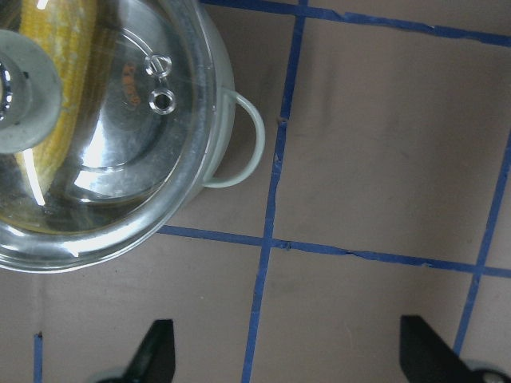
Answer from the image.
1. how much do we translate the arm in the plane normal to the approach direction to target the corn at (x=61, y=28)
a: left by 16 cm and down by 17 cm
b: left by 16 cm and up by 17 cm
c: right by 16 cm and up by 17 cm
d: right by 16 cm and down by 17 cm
b
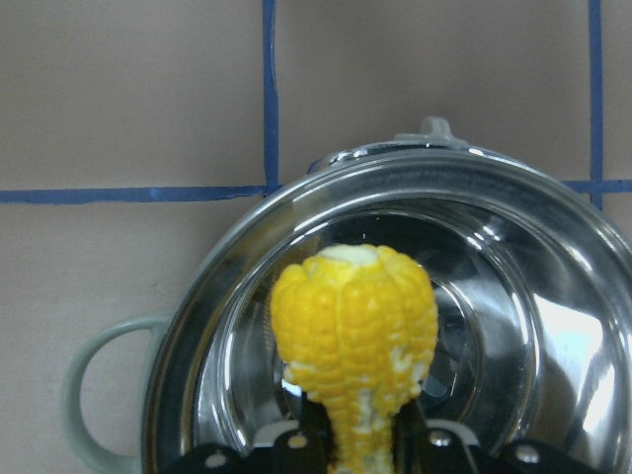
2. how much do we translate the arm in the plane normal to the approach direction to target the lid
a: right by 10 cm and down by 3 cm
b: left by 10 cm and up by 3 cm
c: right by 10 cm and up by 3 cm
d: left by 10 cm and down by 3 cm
c
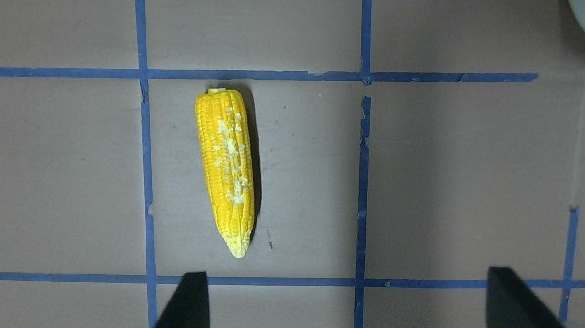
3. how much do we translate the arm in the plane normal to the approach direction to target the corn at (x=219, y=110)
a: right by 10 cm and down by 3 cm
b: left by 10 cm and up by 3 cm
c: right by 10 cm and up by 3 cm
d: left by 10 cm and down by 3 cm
b
